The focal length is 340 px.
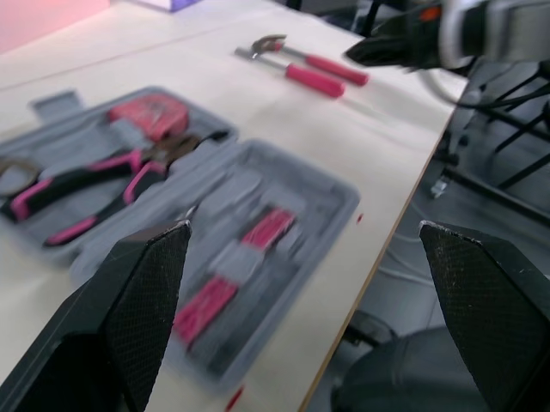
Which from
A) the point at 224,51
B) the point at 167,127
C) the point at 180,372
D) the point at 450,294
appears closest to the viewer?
the point at 450,294

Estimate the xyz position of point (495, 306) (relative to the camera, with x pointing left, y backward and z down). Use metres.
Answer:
(-0.045, -0.069, 0.021)

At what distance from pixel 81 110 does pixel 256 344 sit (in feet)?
0.841

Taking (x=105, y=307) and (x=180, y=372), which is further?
(x=180, y=372)

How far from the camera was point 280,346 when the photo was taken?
20.6 cm

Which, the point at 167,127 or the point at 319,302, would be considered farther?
the point at 167,127

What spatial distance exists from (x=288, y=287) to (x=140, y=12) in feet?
1.772

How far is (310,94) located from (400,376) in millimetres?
371

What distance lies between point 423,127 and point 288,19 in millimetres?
387

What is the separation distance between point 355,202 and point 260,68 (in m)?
0.288

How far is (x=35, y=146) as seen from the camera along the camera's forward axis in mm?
272

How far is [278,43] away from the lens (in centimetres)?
53.1

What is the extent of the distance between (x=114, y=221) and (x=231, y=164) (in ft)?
0.363

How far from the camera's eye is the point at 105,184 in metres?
0.260

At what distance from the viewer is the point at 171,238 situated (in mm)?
85

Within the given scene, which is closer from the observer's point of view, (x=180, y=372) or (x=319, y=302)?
(x=180, y=372)

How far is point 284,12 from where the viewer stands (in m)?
0.705

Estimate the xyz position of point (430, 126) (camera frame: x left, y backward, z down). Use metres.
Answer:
(-0.210, -0.456, -0.105)

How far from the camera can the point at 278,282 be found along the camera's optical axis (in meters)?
0.228

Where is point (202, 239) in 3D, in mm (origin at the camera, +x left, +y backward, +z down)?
(52, -239, 24)

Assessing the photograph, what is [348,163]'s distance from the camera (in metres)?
0.357

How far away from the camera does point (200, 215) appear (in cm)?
25.3

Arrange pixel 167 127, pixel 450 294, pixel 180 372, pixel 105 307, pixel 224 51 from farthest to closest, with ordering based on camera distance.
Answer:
pixel 224 51, pixel 167 127, pixel 180 372, pixel 450 294, pixel 105 307
